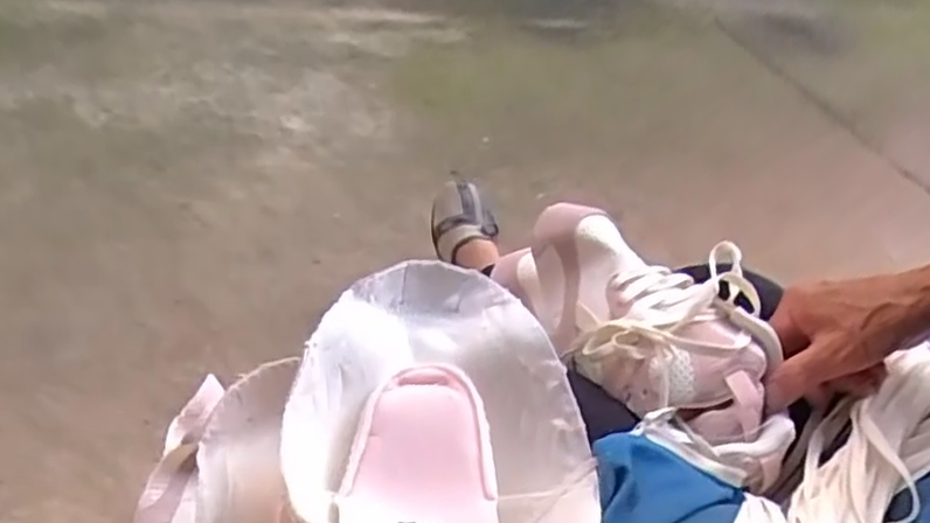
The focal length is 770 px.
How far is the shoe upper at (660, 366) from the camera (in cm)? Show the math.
Edges: (494, 264), (779, 471)
Real size ≈ 25.0 cm
Apparent size = √((779 - 494)² + (471 - 264)²) = 352 px
Distance = focal length × real size / apparent size = 770 × 25.0 / 352 = 54.7 cm
